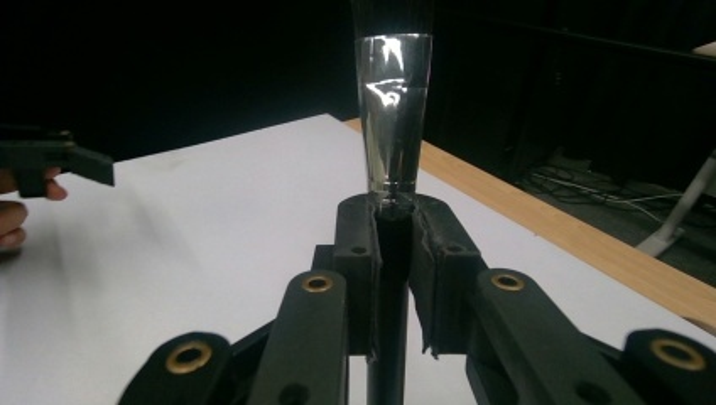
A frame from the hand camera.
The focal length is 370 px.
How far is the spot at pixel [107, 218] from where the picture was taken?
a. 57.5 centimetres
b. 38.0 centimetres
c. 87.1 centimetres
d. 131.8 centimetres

b

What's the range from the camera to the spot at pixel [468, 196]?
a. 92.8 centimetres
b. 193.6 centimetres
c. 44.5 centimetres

c

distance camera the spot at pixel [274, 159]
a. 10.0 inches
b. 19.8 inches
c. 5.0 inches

b

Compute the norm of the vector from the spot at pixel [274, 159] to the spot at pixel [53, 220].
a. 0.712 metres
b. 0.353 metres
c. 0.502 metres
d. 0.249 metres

d

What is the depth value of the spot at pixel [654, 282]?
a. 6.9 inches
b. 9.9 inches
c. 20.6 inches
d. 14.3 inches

d

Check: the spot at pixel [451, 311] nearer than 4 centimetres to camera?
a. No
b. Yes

a

